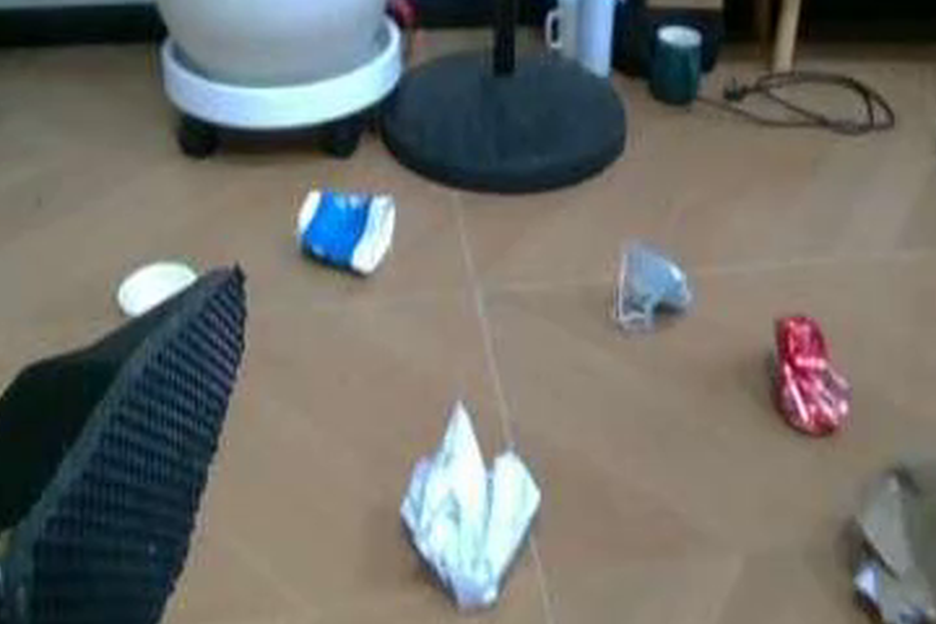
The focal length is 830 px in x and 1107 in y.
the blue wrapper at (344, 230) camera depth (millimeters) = 1113
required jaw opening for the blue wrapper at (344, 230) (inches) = 4.7
